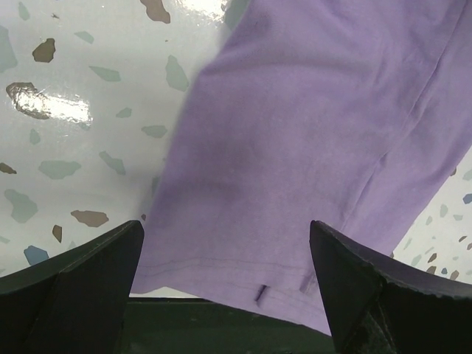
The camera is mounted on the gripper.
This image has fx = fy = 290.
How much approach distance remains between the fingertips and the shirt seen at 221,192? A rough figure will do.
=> I'd say 4 centimetres.
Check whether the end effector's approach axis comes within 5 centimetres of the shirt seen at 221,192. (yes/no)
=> yes
